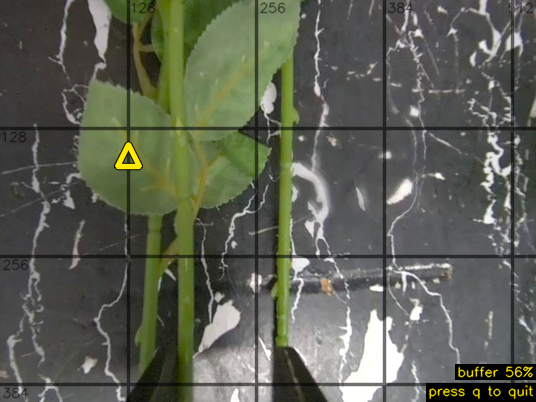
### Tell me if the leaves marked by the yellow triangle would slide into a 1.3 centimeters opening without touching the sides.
no

